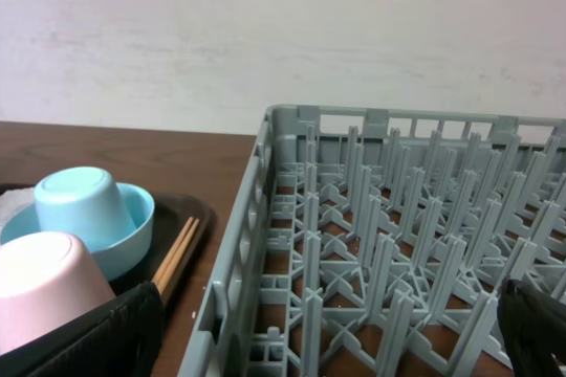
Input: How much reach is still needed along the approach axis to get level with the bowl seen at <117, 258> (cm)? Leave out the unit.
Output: 16.1
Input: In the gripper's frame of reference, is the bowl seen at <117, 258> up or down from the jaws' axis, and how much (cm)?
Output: down: 10.2
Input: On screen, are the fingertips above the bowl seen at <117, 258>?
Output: no
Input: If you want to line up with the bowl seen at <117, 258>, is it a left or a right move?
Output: left
